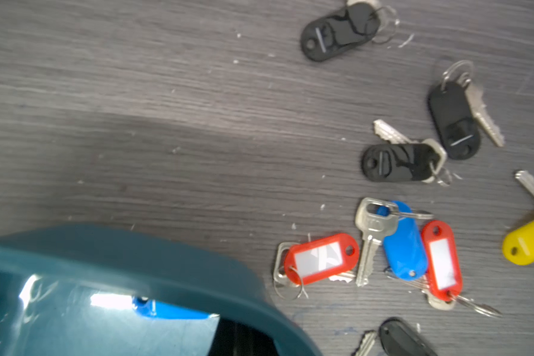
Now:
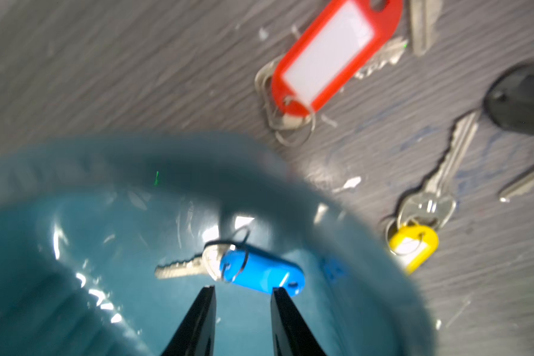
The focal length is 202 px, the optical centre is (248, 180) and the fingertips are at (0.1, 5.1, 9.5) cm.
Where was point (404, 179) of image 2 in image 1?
out of view
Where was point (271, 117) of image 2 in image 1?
[276, 270]
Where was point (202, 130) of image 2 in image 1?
[231, 250]
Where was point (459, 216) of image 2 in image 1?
out of view
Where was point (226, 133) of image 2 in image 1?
[244, 261]
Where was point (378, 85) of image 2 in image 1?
[336, 288]
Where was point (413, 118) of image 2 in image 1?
[346, 318]
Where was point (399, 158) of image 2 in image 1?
[332, 339]
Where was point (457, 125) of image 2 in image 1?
[365, 335]
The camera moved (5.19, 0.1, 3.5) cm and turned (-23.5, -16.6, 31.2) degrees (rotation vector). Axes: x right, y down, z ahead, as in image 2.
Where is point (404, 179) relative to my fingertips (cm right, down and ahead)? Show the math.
In image 1: out of view, so can't triangulate
Estimated depth ≈ 8.9 cm
Right of the camera = (x - centre x) × depth / focal length = (404 - 248) × 8.9 / 202 = 6.9 cm
Down from the camera = (y - centre y) × depth / focal length = (179 - 180) × 8.9 / 202 = 0.0 cm
Offset = (right, down, depth) - fingertips = (6.9, 0.0, 8.9) - (0.1, 5.1, 9.5) = (6.8, -5.1, -0.6) cm
Would closing now pinch that exact spot? no
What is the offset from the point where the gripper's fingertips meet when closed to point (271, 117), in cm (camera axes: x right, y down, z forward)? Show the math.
In image 1: (276, 270)
Lens distortion: small
Corrected for the turn = (276, 270) rotated by (23.5, 16.6, -31.2) degrees = (357, 146)
Parallax in x = 357 - 271 = 86 px
Pixels from centre = 357 - 248 = 109 px
Depth = (focal length × move right - pixels from centre × move ahead) / parallax = (202 × 5.19 - 109 × 3.5) / 86 = (1048.38 - 381.5) / 86 = 666.88 / 86 = 7.8 cm
Right of the camera = (x - centre x) × depth / focal length = (271 - 248) × 7.8 / 202 = 0.9 cm
Down from the camera = (y - centre y) × depth / focal length = (117 - 180) × 7.8 / 202 = -2.4 cm
Offset = (right, down, depth) - fingertips = (0.9, -2.4, 7.8) - (0.1, 5.1, 9.5) = (0.8, -7.5, -1.7) cm
Would closing now pinch that exact spot? no
